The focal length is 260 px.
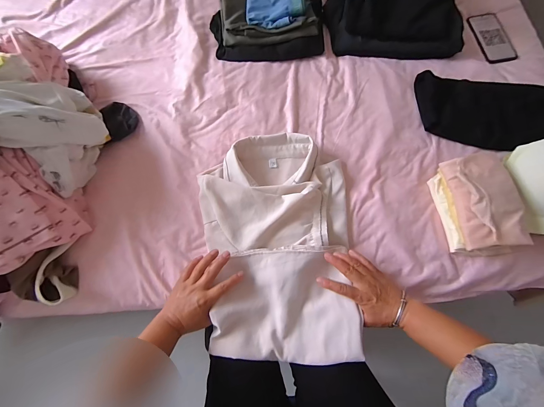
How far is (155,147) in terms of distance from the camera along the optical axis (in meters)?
0.594

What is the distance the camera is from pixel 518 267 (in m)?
0.533

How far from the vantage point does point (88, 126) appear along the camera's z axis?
0.519 metres

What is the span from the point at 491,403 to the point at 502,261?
1.077 feet

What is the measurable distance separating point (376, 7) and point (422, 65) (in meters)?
0.185

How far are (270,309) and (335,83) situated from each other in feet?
1.808

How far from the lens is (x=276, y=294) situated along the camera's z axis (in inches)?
18.80

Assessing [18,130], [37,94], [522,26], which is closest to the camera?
[18,130]

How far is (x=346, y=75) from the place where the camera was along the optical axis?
0.668 meters

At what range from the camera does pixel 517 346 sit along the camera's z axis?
1.127ft

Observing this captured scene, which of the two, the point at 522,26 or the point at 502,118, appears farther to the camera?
the point at 522,26

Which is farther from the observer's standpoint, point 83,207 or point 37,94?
point 83,207

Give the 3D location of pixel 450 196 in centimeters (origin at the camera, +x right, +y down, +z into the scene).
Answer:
(36.8, -1.5, 54.6)

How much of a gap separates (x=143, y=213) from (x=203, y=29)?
0.502 meters

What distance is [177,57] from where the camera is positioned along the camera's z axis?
2.205 ft

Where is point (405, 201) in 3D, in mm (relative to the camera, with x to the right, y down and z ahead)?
(285, -5, 566)

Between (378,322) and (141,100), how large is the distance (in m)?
0.688

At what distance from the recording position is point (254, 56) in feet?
2.215

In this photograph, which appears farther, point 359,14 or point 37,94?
point 359,14

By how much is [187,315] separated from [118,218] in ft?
0.847

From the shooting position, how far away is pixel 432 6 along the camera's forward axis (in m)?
0.595

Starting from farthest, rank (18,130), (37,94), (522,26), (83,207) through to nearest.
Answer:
(522,26) > (83,207) > (37,94) > (18,130)

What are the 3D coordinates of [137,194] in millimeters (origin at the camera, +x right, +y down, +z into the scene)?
(-289, -20, 568)
